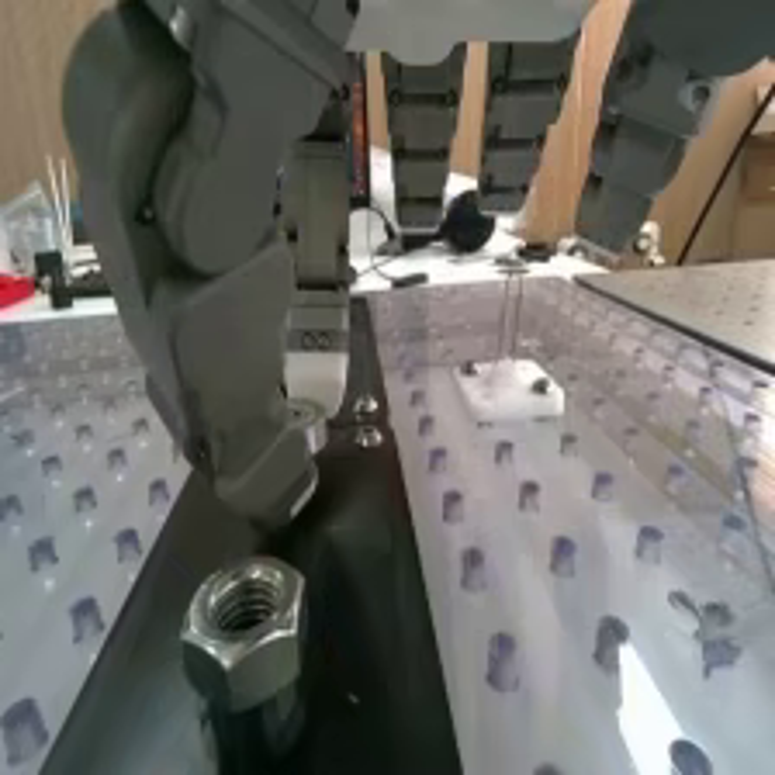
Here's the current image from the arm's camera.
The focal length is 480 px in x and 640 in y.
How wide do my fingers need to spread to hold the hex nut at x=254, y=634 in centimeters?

2

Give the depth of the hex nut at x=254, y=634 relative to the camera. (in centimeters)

7

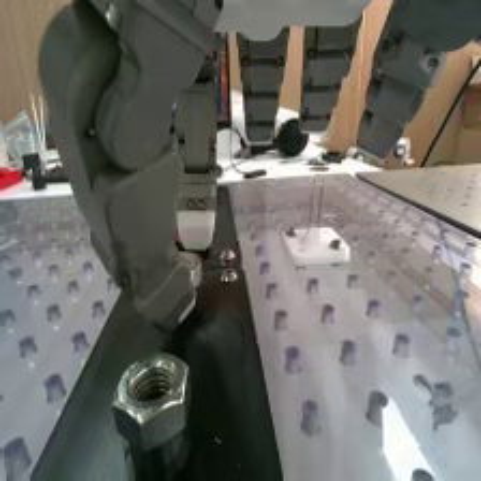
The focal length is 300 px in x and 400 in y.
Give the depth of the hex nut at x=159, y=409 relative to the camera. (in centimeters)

7

